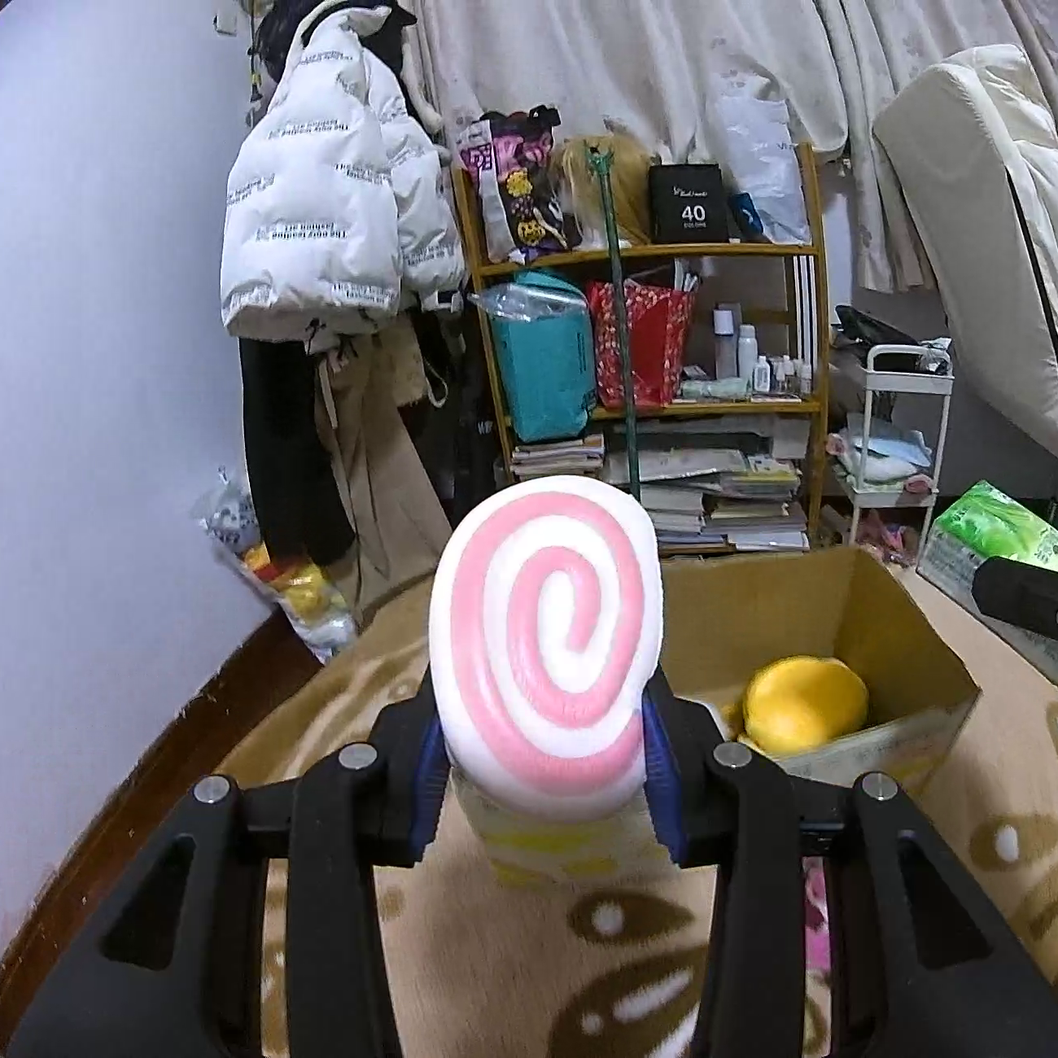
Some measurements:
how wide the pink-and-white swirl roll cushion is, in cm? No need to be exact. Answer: 5
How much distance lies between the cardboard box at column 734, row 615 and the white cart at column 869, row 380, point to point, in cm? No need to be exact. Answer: 68
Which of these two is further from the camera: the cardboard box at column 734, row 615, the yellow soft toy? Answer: cardboard box
